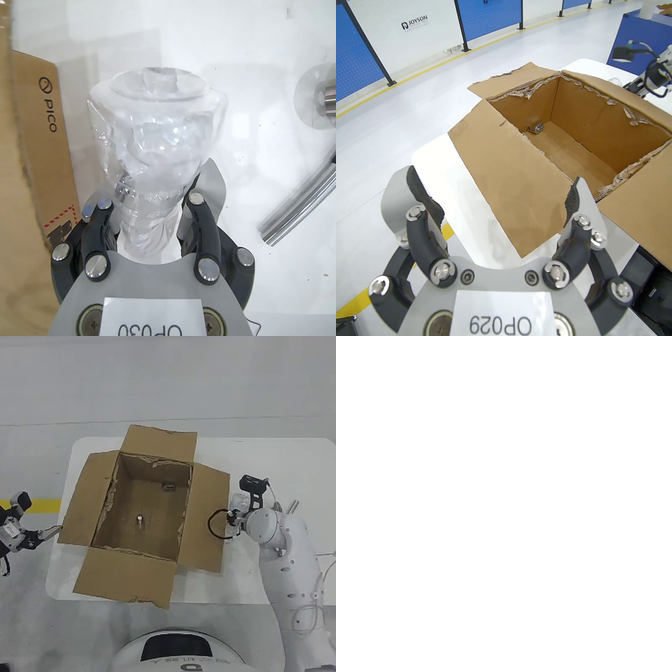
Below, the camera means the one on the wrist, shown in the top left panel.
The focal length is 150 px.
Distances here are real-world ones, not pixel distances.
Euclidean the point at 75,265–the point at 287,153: 188 mm
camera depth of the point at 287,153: 151 mm
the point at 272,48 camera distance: 127 mm
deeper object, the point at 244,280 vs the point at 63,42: the point at 63,42
